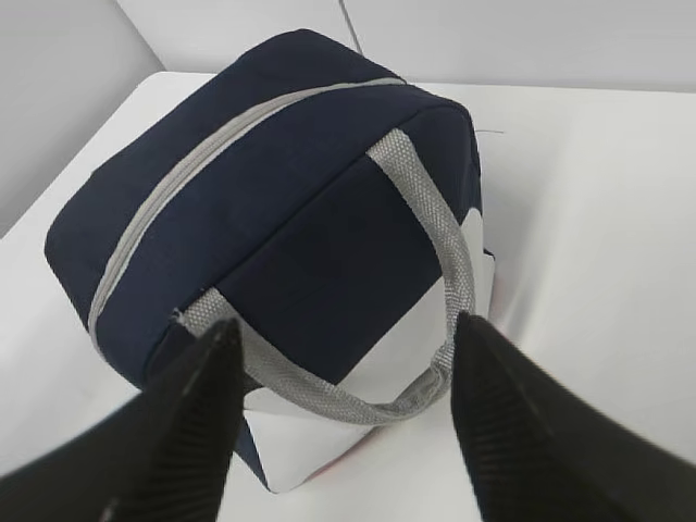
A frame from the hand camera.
The picture puts the point at (x=121, y=247) at a depth of 0.262m.
The scene depth at the point at (x=551, y=149) is 0.457m.
The segment joining the point at (x=76, y=249) and the point at (x=394, y=60) has a length of 0.400m.
Measured from the camera, the point at (x=681, y=228) sits behind the point at (x=76, y=249) by 0.086m.
Given the point at (x=679, y=169) and the point at (x=654, y=383), the farther one from the lens is the point at (x=679, y=169).
The estimated depth of the point at (x=394, y=60) from the camera is 0.575m.
